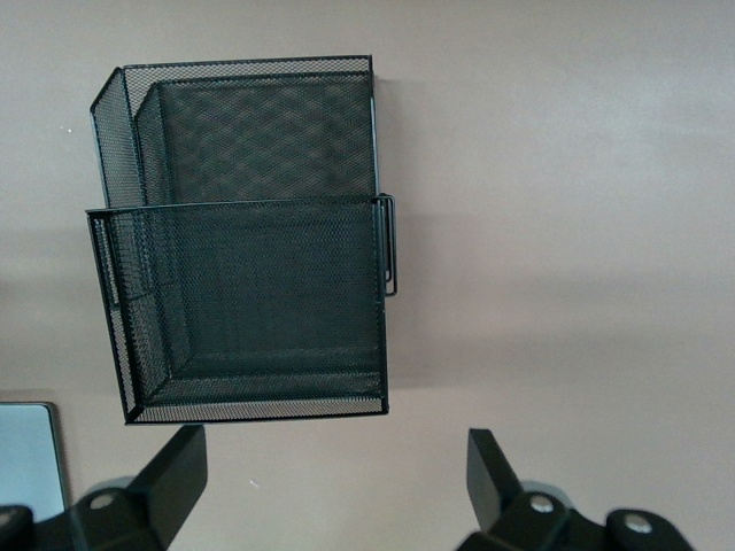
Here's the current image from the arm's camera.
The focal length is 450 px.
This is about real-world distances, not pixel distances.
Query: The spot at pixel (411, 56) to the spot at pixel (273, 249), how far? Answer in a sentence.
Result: I get 266 millimeters.
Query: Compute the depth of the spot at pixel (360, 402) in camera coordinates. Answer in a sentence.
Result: I'd estimate 425 millimeters.
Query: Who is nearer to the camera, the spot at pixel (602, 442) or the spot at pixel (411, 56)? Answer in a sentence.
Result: I'd say the spot at pixel (411, 56).
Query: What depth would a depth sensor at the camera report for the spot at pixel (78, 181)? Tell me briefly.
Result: Depth: 514 millimeters.
